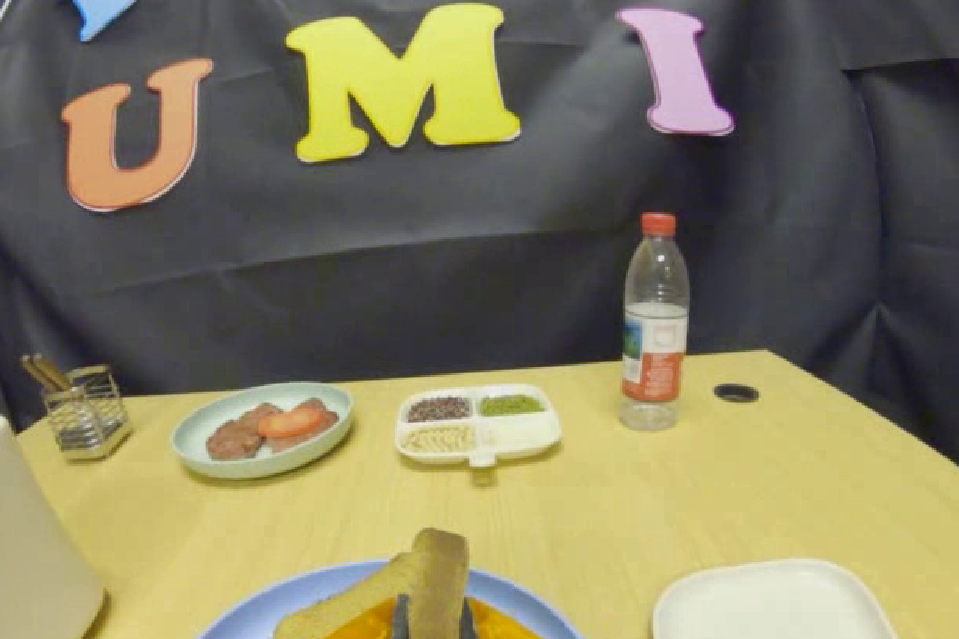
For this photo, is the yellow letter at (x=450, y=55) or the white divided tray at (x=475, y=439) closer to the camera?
the white divided tray

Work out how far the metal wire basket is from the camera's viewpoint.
0.472 m

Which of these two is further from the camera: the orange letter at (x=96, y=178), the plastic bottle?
the orange letter

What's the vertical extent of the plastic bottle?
0.234 m

